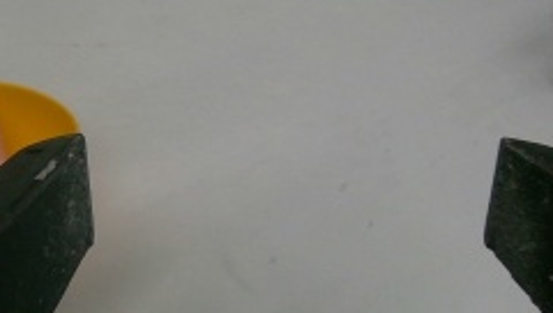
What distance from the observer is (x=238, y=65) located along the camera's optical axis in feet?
0.918

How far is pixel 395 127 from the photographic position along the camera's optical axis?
27.3cm

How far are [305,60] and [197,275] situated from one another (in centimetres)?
14.5

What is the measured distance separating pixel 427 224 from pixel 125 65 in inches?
6.84

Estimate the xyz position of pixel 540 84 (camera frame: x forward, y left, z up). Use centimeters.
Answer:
(31.8, -16.2, 4.5)

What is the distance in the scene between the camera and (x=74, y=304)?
188 millimetres

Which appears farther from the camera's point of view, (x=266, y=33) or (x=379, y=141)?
(x=266, y=33)

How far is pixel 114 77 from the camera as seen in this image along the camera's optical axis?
0.257 metres

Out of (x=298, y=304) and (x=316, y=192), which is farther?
(x=316, y=192)

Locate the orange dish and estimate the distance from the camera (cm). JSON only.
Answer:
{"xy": [33, 107], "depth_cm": 17.6}

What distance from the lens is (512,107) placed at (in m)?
0.300

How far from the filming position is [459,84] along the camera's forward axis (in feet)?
0.997

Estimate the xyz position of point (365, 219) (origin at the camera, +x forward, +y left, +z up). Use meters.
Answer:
(0.236, -0.040, -0.029)

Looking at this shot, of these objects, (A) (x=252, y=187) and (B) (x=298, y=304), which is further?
(A) (x=252, y=187)

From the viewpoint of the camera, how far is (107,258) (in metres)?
0.200

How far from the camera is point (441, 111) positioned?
28.7 centimetres

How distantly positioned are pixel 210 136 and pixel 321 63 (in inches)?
3.45

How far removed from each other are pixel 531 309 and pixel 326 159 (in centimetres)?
10.9
